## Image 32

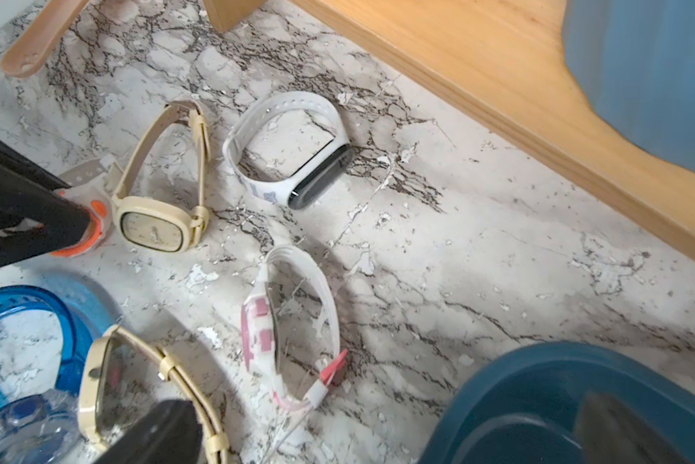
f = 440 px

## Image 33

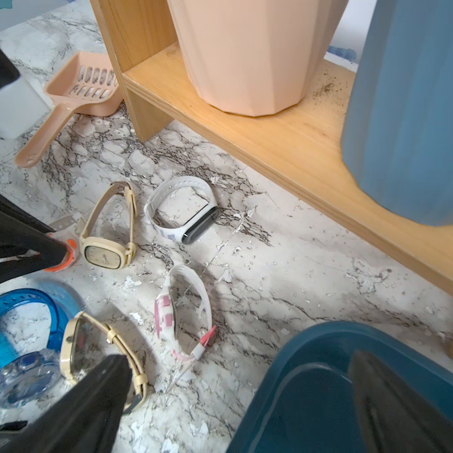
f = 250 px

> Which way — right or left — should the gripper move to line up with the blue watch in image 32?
left
